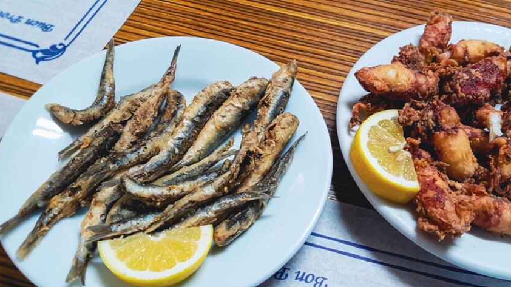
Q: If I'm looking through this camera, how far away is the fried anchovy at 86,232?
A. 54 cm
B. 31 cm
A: B
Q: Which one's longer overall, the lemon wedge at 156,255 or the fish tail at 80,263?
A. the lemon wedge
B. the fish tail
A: A
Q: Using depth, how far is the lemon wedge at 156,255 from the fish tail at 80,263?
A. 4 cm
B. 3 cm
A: A
